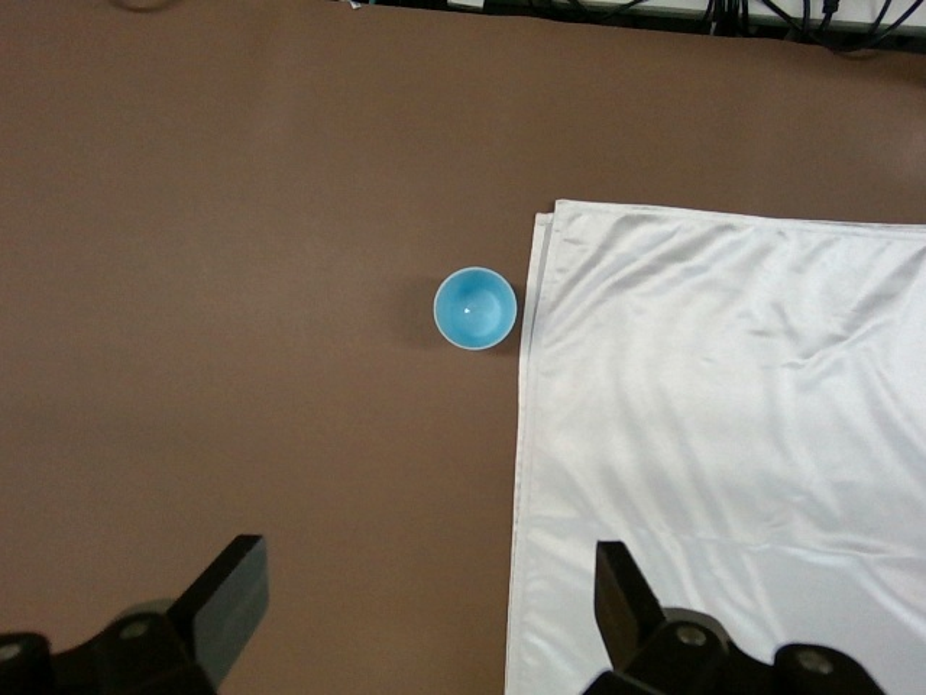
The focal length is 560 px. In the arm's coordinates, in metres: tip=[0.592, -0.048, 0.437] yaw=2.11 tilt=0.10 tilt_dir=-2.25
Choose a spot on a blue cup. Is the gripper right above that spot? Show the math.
Blue cup: at (473, 303)
Going straight down, the gripper lands at: (473, 413)
Error right in the image ≈ 0.002 m
Error up in the image ≈ 0.119 m
Image right, in the arm's axes = (cos(yaw), sin(yaw)) = (cos(2.11), sin(2.11)) = (-0.513, 0.858)
Image up, in the arm's axes = (-sin(yaw), cos(yaw)) = (-0.858, -0.513)
Move = error right × image right + error up × image up = 0.002 × (-0.513, 0.858) + 0.119 × (-0.858, -0.513) = (-0.103, -0.059) m
Goal = tip + move = (0.592, -0.048) + (-0.103, -0.059) = (0.489, -0.107) m
Length of the move = √((-0.103)² + (-0.059)²) = 0.119 m
Lined up (within 0.02 m)? 0.119 ≥ 0.02, so no
